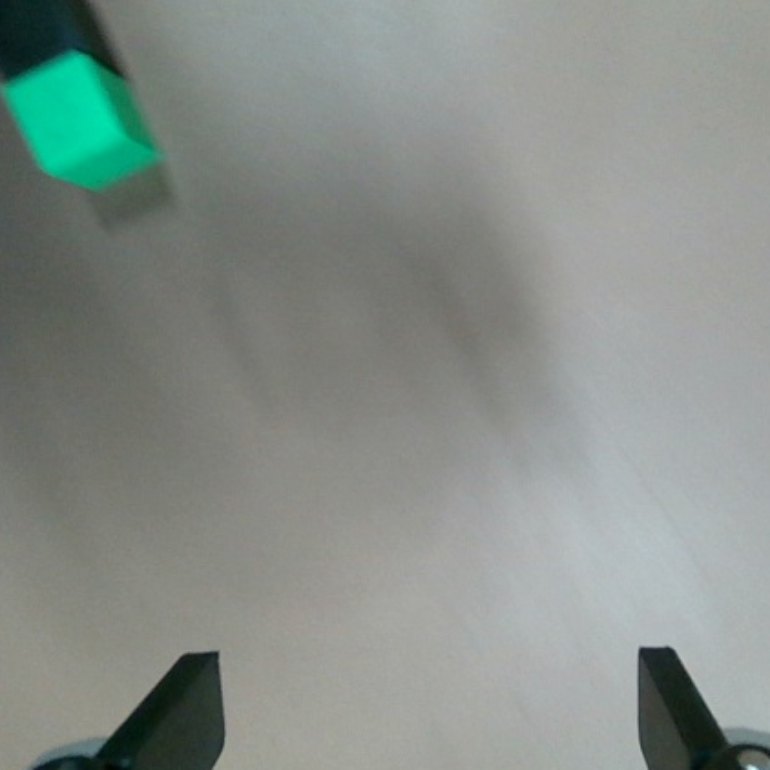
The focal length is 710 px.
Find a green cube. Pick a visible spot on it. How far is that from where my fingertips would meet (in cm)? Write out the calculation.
Where the fingertips would meet: pixel (430, 661), depth ≈ 16.4 cm
Green cube: pixel (84, 132), depth ≈ 27.3 cm
Forward = object depth − fingertip depth = 27.3 − 16.4 = 10.9 cm
Right of the fingertips ≈ -14.2 cm
Down from the fingertips ≈ -16.6 cm
Distance = √(forward² + right² + down²) = √(10.9² + (-14.2)² + (-16.6)²) = 24.4 cm
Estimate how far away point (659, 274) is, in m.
0.307
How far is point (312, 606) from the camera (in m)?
0.323
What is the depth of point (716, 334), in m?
0.309
